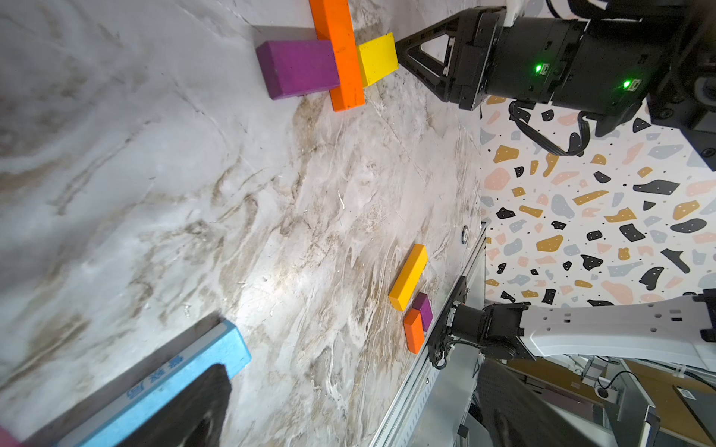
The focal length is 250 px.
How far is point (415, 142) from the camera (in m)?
0.34
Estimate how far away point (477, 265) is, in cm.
69.3
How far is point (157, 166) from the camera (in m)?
0.13
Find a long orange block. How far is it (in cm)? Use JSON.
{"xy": [414, 322], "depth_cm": 36.6}
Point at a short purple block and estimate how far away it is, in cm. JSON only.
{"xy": [299, 69], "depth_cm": 16.9}
